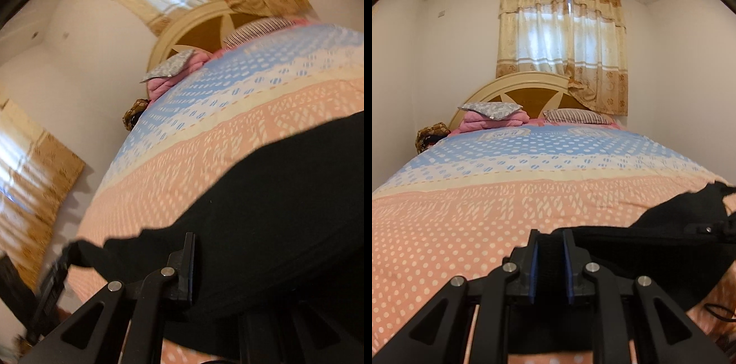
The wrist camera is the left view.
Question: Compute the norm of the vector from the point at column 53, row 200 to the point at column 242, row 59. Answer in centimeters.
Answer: 162.9 centimeters.

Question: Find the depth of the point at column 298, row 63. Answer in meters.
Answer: 0.284 meters.

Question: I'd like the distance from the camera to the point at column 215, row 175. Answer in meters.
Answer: 0.246 meters.

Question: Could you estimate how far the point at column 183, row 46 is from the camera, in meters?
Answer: 1.269 meters.

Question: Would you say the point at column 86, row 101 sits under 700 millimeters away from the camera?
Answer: No.

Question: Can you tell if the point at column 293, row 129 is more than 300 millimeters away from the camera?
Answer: No.

